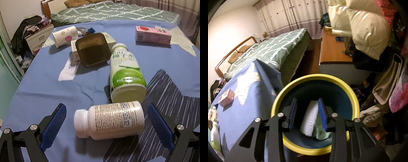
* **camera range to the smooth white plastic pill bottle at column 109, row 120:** 111 millimeters
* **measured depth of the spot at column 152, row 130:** 136 millimeters
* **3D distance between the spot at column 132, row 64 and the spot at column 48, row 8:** 2364 millimeters
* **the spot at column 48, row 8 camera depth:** 1648 millimeters
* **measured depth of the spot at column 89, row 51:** 240 millimeters
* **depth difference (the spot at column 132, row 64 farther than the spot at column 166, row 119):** 88 millimeters
